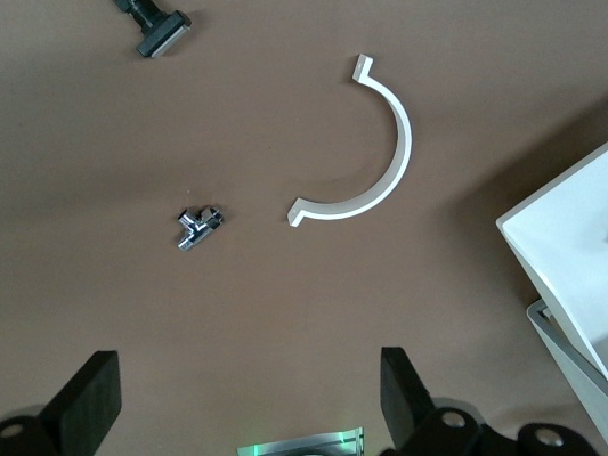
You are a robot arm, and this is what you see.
What translation, sideways and vertical only, points the jaws at the white curved strip at (304, 209) in millimeters? Use a full sentence. Lining up the fingers on the white curved strip at (304, 209) means moving them 35 mm right and 15 mm up.
what's the forward distance to the white curved strip at (304, 209) from the fingertips along the approach axis
Use millimeters. Use a full sentence. Along the gripper's pointing direction, the white curved strip at (304, 209) lies ahead of the fingertips by 328 mm.
